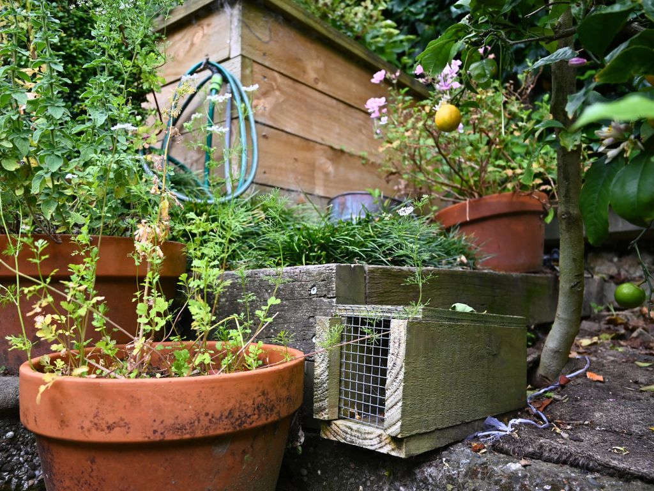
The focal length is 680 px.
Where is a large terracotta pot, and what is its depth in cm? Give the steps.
Location: (502, 227)
Edges: (444, 208), (543, 243)
Apparent size = sqrt((543 - 444)**2 + (243 - 208)**2) = 105 px
Physical size ~ 25.1 cm
Depth = focal length * physical size / apparent size = 680 * 25.1 / 105 = 162.6 cm
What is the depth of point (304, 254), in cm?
124.9
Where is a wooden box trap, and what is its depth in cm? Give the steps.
Location: (415, 376)
Edges: (315, 385), (525, 364)
Apparent size = sqrt((525 - 315)**2 + (385 - 364)**2) = 211 px
Physical size ~ 33.5 cm
Depth = focal length * physical size / apparent size = 680 * 33.5 / 211 = 108.0 cm
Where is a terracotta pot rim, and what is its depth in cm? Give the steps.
Location: (167, 380)
Edges: (20, 376), (303, 360)
Apparent size = sqrt((303 - 20)**2 + (376 - 360)**2) = 283 px
Physical size ~ 38.0 cm
Depth = focal length * physical size / apparent size = 680 * 38.0 / 283 = 91.3 cm
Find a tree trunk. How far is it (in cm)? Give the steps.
Location: (566, 228)
Edges: (553, 380), (569, 11)
Apparent size = sqrt((569 - 553)**2 + (380 - 11)**2) = 369 px
Physical size ~ 67.9 cm
Depth = focal length * physical size / apparent size = 680 * 67.9 / 369 = 125.1 cm
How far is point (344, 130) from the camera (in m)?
2.030
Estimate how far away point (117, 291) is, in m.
1.120
